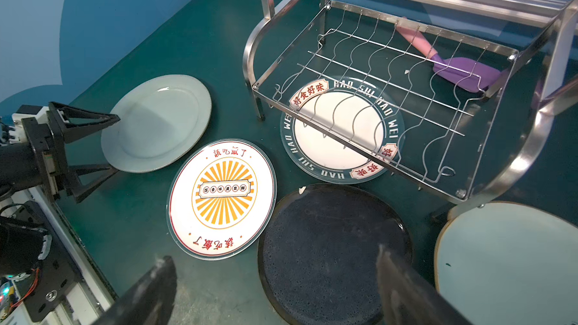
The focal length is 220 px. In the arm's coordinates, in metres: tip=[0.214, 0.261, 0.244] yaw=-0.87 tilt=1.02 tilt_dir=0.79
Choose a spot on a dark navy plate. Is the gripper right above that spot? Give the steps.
Dark navy plate: pixel (324, 257)
Where the gripper would land: (293, 276)
Offset right in the picture ≈ 0.042 m
Offset up in the picture ≈ 0.020 m
Picture right, in the arm's axes = (cos(yaw), sin(yaw)) = (cos(-0.87), sin(-0.87)) = (0.645, -0.764)
Picture up, in the arm's axes = (-sin(yaw), cos(yaw)) = (0.764, 0.645)
Move = offset right × picture right + offset up × picture up = 0.042 × (0.645, -0.764) + 0.020 × (0.764, 0.645) = (0.042, -0.019) m
New position = tip + move = (0.214, 0.261) + (0.042, -0.019) = (0.256, 0.242) m
Distance to move = √(0.042² + (-0.019)²) = 0.046 m
Lined up (within 0.02 m)? 0.046 ≥ 0.02, so no
